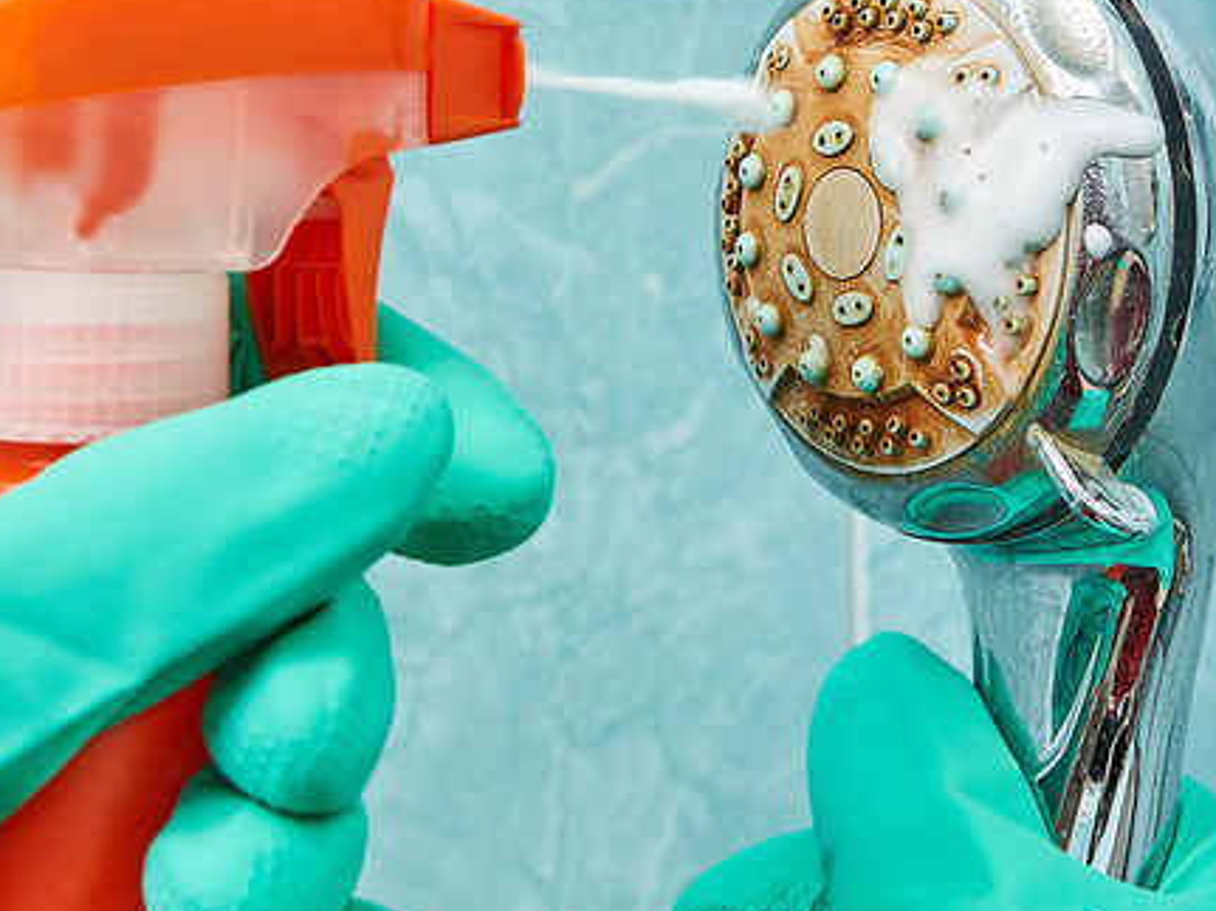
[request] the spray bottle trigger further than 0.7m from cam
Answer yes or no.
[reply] no
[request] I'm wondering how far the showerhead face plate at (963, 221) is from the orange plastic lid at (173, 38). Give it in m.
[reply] around 0.113m
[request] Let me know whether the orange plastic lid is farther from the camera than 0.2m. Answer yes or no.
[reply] yes
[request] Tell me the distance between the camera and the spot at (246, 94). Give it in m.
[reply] around 0.428m
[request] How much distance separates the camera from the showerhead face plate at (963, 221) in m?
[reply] around 0.441m
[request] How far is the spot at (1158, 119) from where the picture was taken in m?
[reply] around 0.438m
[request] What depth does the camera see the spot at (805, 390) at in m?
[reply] around 0.464m
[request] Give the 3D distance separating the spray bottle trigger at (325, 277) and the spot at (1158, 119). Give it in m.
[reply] around 0.120m
